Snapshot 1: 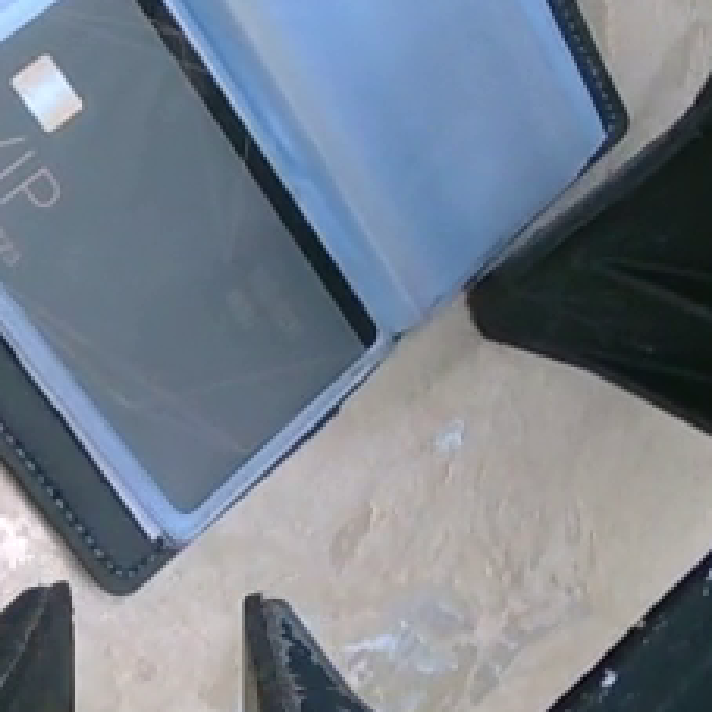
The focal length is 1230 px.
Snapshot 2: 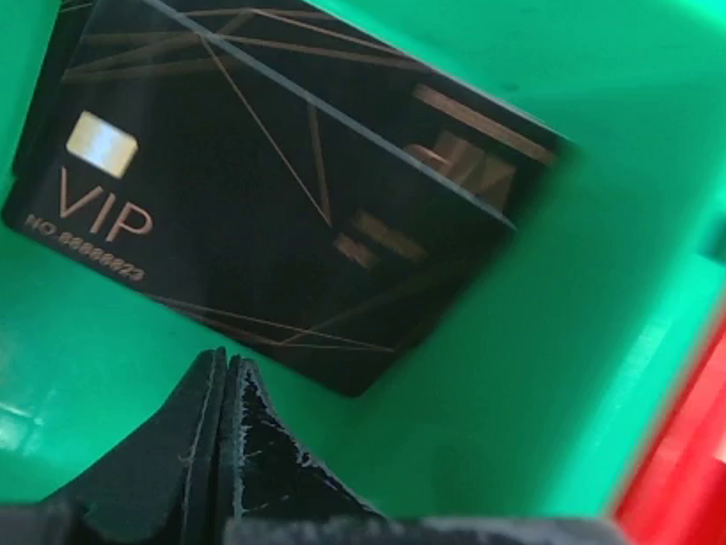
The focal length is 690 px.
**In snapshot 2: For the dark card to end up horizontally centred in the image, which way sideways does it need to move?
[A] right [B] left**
[A] right

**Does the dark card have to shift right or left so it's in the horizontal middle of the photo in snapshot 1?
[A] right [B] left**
[A] right

